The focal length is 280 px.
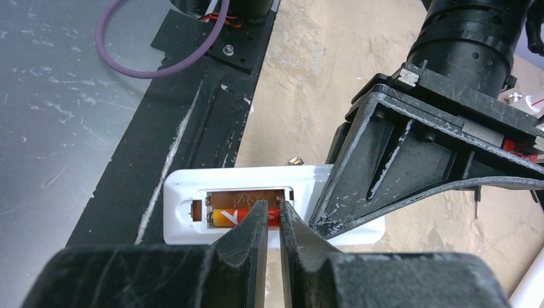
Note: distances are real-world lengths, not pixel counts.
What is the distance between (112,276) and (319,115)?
34.0cm

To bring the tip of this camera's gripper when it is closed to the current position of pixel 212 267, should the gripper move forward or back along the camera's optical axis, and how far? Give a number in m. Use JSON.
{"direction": "back", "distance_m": 0.114}

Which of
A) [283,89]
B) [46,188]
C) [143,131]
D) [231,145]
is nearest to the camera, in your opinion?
[46,188]

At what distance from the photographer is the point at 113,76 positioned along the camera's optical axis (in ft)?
0.92

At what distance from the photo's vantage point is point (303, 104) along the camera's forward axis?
354 millimetres

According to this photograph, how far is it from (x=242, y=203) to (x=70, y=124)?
195 millimetres

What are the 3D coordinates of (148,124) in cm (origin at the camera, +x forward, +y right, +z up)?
(27.4, -12.7, 3.3)

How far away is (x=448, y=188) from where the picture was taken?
14.4cm

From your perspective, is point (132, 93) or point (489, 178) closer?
point (489, 178)

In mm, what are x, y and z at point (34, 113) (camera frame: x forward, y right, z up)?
(242, -214, 39)

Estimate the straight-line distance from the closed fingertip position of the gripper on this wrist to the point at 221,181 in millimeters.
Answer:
35

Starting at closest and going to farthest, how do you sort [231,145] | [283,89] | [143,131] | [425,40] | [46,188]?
1. [425,40]
2. [46,188]
3. [143,131]
4. [231,145]
5. [283,89]

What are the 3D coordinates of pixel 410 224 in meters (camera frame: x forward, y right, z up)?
(0.341, 0.164, -0.083)

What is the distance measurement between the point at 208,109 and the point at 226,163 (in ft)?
0.22

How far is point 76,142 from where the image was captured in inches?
9.65

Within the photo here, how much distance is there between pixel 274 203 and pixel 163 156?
0.503ft

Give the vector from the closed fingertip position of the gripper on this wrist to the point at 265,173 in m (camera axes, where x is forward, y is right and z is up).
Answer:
(0.016, -0.005, 0.017)

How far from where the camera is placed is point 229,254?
0.247ft

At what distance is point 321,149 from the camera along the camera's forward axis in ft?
1.10

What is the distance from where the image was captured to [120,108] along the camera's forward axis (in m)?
0.27

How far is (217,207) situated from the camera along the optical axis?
164 mm

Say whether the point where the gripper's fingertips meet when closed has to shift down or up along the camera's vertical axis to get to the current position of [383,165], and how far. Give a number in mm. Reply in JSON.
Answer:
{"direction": "up", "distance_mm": 22}

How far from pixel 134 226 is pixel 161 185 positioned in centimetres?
4.2

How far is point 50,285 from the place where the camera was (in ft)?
0.10

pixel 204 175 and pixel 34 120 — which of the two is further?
pixel 34 120

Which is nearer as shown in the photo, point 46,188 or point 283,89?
point 46,188

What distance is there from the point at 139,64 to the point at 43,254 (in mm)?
196
